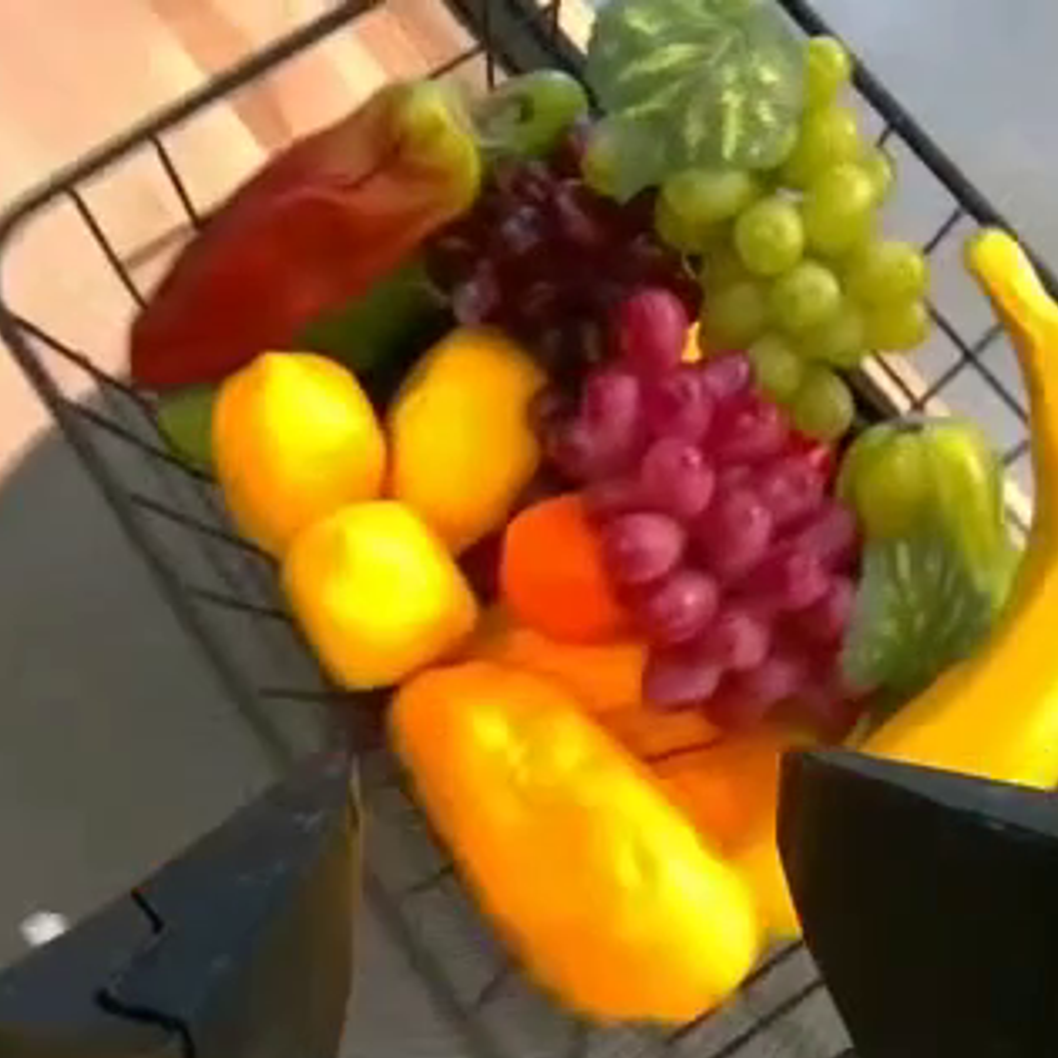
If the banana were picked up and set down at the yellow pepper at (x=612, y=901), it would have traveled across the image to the left.
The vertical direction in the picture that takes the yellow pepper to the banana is up.
